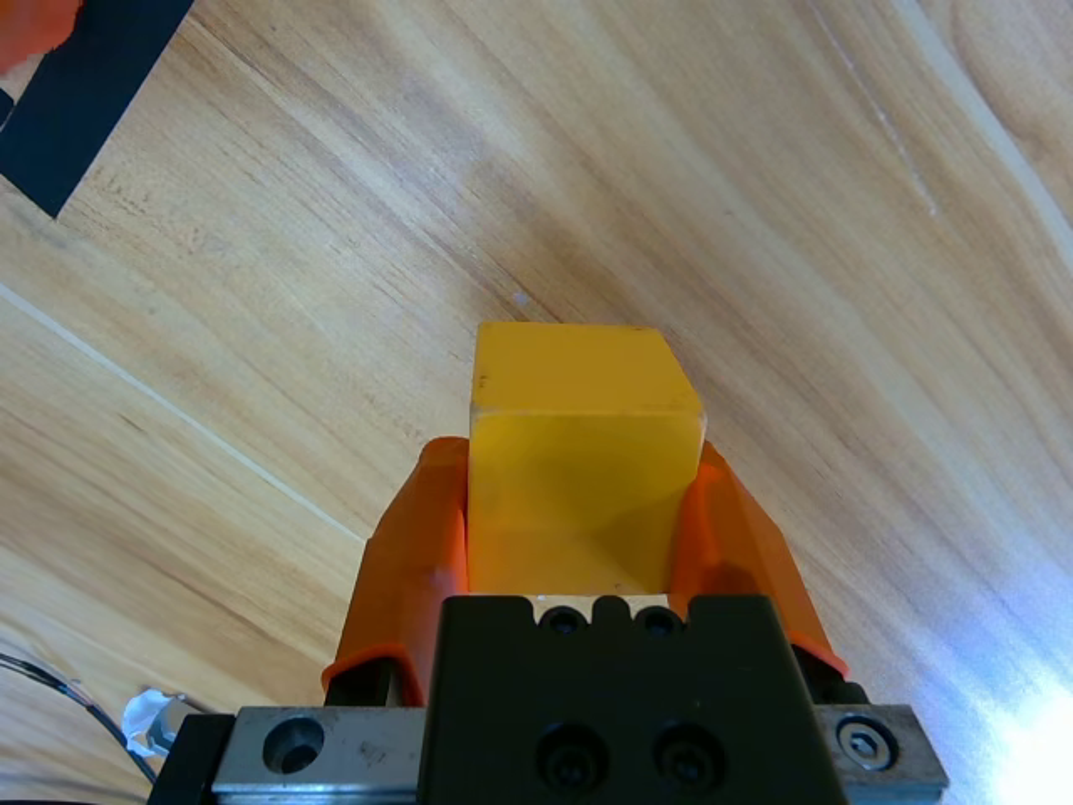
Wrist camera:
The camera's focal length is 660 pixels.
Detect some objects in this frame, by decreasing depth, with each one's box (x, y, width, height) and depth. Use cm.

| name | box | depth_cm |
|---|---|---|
| black tape strip | [0, 0, 193, 218] | 16.1 |
| orange object | [669, 443, 179, 233] | 10.6 |
| orange object | [322, 438, 146, 268] | 10.4 |

